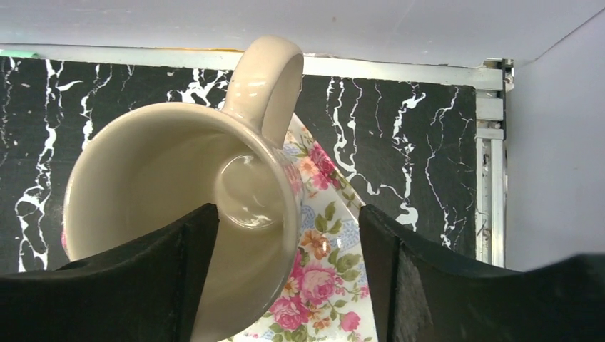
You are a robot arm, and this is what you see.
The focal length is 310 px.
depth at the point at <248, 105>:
5 in
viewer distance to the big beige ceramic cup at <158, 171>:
6 in
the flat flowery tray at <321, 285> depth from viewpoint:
10 in
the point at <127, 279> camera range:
3 in
